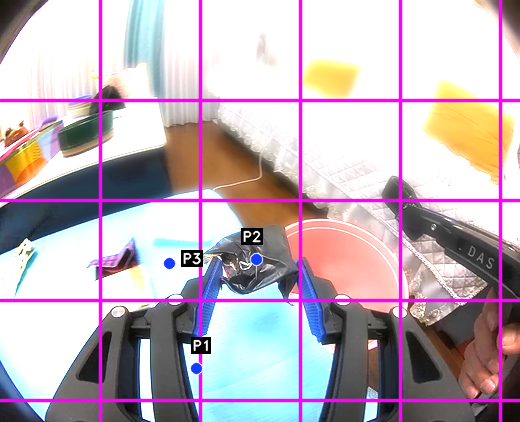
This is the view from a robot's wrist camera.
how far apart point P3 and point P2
162 mm

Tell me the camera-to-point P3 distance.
228 mm

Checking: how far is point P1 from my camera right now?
135 mm

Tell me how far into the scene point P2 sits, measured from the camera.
117 mm

